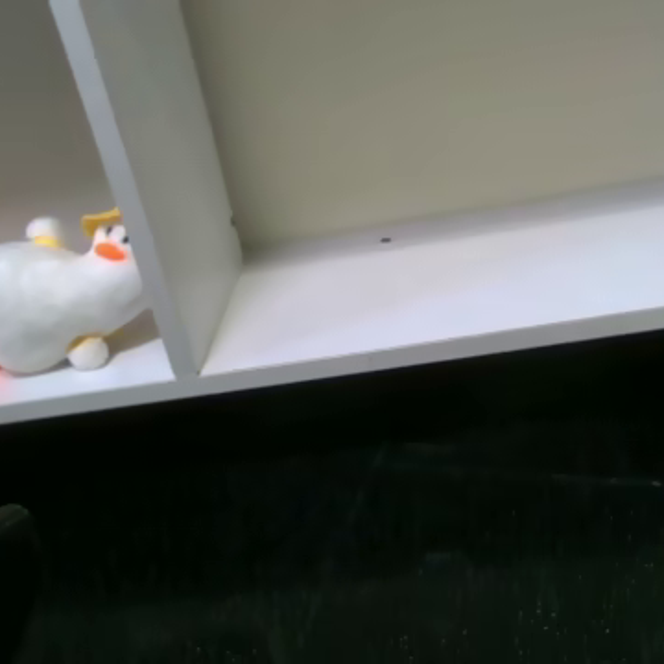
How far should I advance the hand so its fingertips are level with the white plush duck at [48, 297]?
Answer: 22.7 cm
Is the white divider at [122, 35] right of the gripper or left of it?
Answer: Left
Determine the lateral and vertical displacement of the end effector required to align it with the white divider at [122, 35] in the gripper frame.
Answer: 10.0 cm left and 6.8 cm up
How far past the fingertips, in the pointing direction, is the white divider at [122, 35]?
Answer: 24.3 cm
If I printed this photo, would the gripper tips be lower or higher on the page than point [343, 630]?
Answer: Higher
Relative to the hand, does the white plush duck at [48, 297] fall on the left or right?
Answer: Left
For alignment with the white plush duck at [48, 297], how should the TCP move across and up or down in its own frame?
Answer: 15.6 cm left and 6.0 cm down
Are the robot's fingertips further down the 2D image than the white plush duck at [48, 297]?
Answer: Yes
